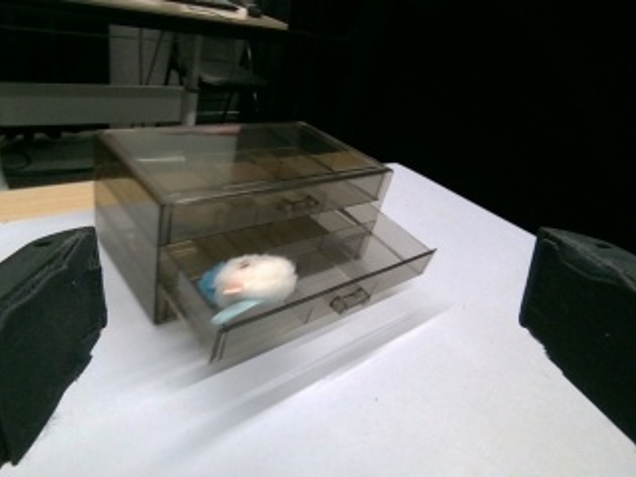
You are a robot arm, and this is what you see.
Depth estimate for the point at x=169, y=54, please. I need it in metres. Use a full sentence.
The distance between the camera and the point at x=169, y=54 comes out to 1.806 m.
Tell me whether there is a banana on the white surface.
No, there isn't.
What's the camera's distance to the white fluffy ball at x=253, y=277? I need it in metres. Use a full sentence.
Looking through the camera, the white fluffy ball at x=253, y=277 is about 0.265 m away.
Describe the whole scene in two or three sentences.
A smoky, see-through drawer unit stands on a white surface, with its lower drawer pulled open and a fluffy white and blue item inside. Dark gripper fingers show at the left and right edges. The background is dim, with another table and a chair partly visible.
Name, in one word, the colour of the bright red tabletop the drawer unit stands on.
White
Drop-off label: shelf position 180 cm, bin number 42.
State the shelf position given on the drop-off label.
180 cm
